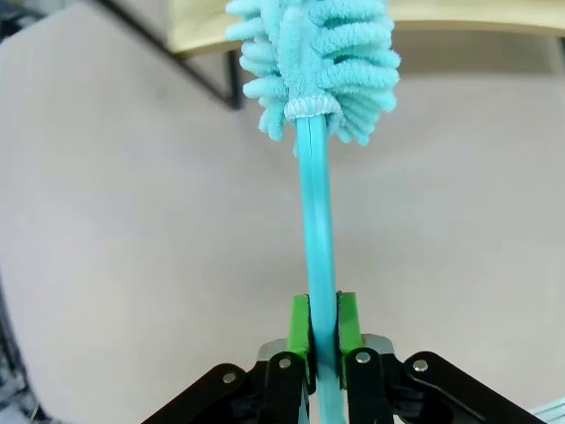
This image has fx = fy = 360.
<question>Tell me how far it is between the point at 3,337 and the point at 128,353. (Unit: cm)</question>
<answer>Around 167.2 centimeters, point to point.</answer>
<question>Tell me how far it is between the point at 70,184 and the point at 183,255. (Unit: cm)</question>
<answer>Around 17.3 centimeters, point to point.</answer>
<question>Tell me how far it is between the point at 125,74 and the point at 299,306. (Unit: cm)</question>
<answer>Around 35.8 centimeters, point to point.</answer>
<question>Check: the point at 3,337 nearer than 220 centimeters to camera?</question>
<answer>yes</answer>
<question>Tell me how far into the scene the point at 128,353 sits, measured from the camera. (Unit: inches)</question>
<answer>15.4 inches or so.</answer>
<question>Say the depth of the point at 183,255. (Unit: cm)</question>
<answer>About 37.2 centimeters.</answer>
